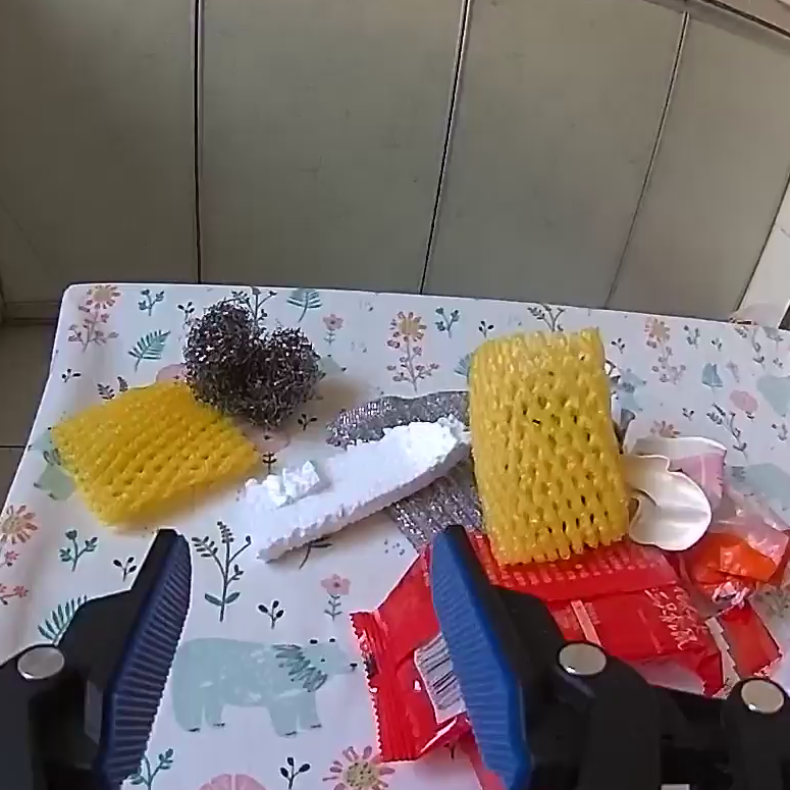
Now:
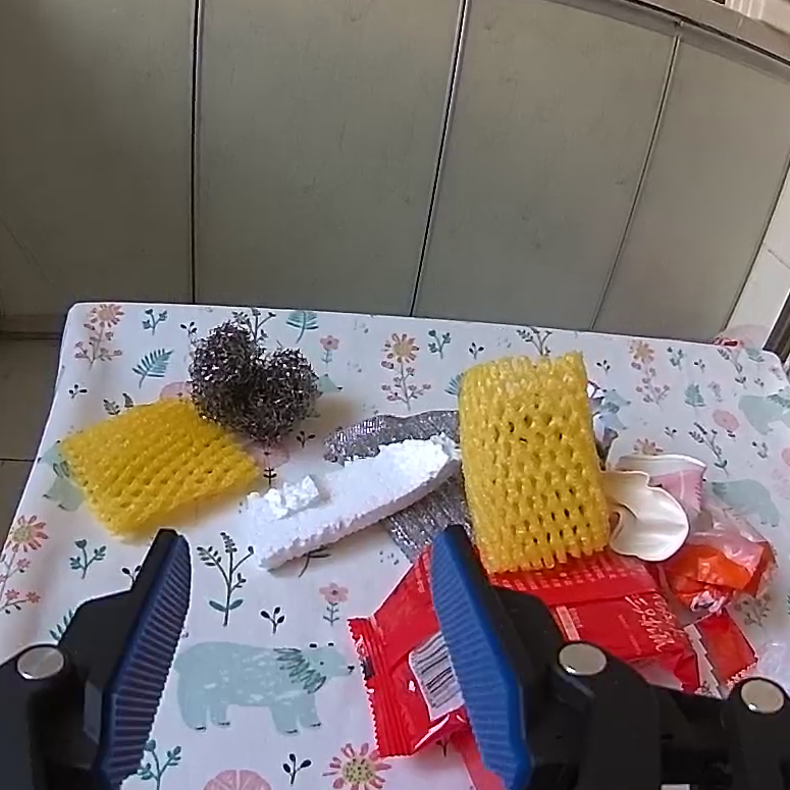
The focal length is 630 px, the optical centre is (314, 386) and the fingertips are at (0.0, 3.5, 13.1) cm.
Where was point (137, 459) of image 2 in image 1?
[130, 445]
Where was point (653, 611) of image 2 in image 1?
[674, 605]
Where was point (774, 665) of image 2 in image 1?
out of view
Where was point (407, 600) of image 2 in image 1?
[412, 593]
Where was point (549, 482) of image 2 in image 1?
[565, 467]
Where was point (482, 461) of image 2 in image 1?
[493, 444]
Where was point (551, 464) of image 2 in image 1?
[567, 447]
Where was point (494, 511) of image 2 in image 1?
[506, 498]
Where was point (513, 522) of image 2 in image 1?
[526, 510]
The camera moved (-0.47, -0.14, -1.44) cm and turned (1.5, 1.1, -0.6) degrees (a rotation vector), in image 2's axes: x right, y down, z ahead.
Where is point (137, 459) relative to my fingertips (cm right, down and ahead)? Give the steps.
Match in image 1: (130, 445)
Lens distortion: small
Without the rotation = (130, 445) rotated by (-1.5, -1.1, 0.6) degrees = (116, 460)
Shift in x = 116 − 137 = -21 px
Pixels from centre = 116 − 314 = -198 px
Depth = (focal length × move right − pixels from centre × move ahead) / shift = (630 × (-0.47) − (-198) × (-1.44)) / (-21) = (-296.1 − 285.12) / (-21) = -581.22 / (-21) = 27.7 cm
Right of the camera ≈ -8.1 cm
Down from the camera ≈ 3.3 cm
Offset = (right, down, depth) − fingertips = (-8.1, 3.3, 27.7) − (0.0, 3.5, 13.1) = (-8.1, -0.2, 14.6) cm
Between the fingers? no
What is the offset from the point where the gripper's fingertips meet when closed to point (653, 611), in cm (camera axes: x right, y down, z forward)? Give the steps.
Match in image 1: (674, 605)
Lens distortion: significant, but it mostly cancels in the depth
Without the rotation = (674, 605) rotated by (-1.5, -1.1, 0.6) degrees = (659, 625)
Shift in y = 625 − 611 = 14 px
Pixels from centre = 625 − 386 = 239 px
Depth = (focal length × move down − pixels from centre × move ahead) / shift = (630 × (-0.14) − 239 × (-1.44)) / 14 = (-88.2 − (-344.16)) / 14 = 255.96 / 14 = 18.3 cm
Right of the camera ≈ 11.6 cm
Down from the camera ≈ 7.7 cm
Offset = (right, down, depth) − fingertips = (11.6, 7.7, 18.3) − (0.0, 3.5, 13.1) = (11.6, 4.2, 5.2) cm
Between the fingers? no
